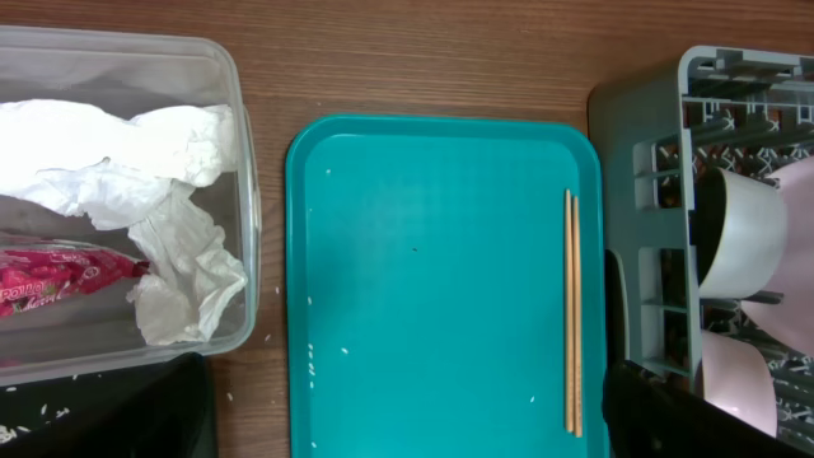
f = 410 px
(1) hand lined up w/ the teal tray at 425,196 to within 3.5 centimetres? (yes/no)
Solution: no
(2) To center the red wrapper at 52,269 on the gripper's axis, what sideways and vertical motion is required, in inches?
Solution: left: 8.3, down: 2.2
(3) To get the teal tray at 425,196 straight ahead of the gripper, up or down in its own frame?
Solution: down
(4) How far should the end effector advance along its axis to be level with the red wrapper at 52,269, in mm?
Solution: 136
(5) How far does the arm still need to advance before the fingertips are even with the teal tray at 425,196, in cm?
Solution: 28.7
